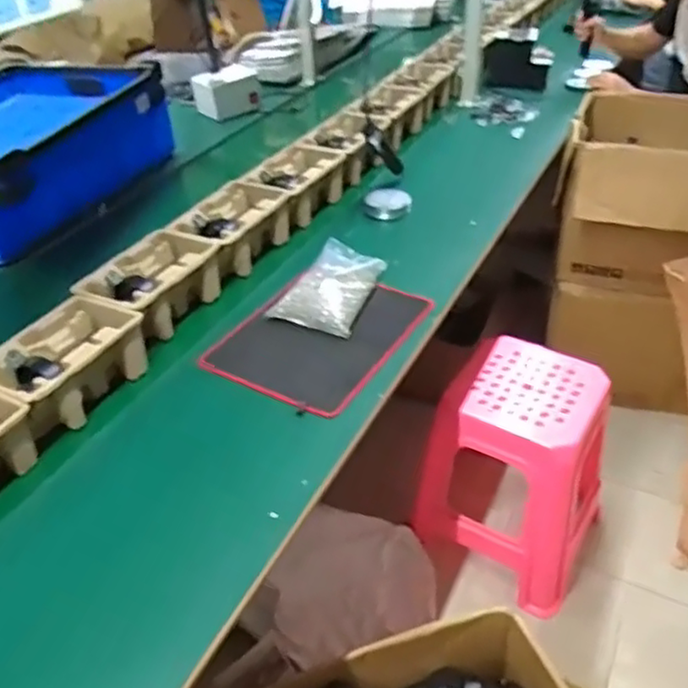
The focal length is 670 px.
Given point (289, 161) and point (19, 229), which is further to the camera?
point (289, 161)

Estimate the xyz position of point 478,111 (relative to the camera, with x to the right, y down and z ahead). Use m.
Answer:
(0.373, -0.642, 1.866)

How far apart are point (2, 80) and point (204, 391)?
1.059m

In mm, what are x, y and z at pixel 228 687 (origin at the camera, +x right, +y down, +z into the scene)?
(-194, 577, 1133)

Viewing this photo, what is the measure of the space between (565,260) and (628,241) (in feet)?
0.526

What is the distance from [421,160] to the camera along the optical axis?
166.6 cm

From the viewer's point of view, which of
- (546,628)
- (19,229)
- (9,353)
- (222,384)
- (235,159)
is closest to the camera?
(9,353)

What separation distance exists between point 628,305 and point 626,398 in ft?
0.872

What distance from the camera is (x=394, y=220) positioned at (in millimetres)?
1456

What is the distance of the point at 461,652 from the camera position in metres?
1.149

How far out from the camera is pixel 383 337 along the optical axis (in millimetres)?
1122

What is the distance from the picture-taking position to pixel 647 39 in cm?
205.2

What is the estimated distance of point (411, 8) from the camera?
8.438 feet

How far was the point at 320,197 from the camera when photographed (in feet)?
4.895

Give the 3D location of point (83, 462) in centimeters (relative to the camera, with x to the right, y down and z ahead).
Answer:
(-37.2, 16.9, 96.3)

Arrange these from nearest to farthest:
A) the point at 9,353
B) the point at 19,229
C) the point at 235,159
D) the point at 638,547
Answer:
1. the point at 9,353
2. the point at 19,229
3. the point at 638,547
4. the point at 235,159

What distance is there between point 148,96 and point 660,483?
1.548m

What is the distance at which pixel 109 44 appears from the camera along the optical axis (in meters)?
2.584

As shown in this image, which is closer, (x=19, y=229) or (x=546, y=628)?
(x=19, y=229)

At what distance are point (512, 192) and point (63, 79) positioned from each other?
112.4cm

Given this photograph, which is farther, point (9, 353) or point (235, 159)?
point (235, 159)

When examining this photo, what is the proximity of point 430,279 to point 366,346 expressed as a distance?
284mm

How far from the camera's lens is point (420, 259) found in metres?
1.368
